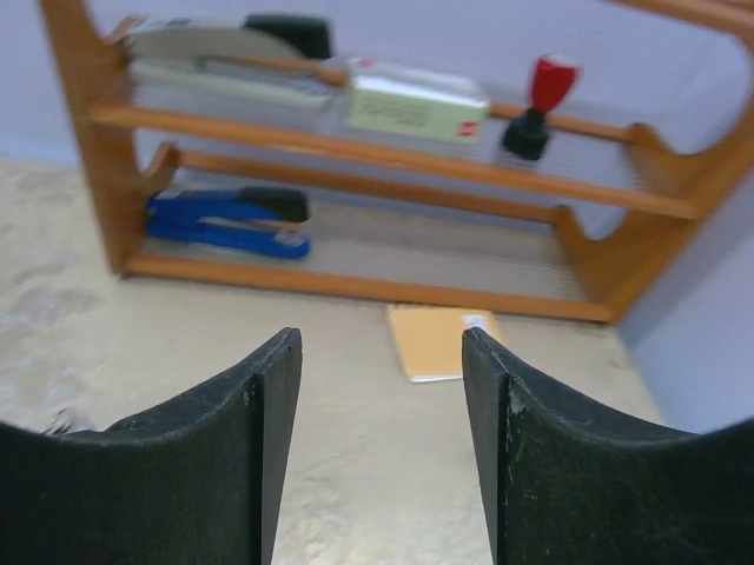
Query: Please give distance of the wooden rack @ (614, 267) from the blue stapler @ (250, 218). [millimeters] Reply in plain English.
Result: Close to 373 millimetres.
Query: Jaw opening for the blue stapler @ (250, 218) in millimeters? Reply in plain English.
Result: 53 millimetres, roughly.
Query: the depth at the wooden rack @ (614, 267) in millimeters? Reply in plain English.
Result: 483 millimetres.
Query: How long is the blue stapler @ (250, 218) in actual size in millimeters? Reply in plain English.
Result: Best guess, 138 millimetres.
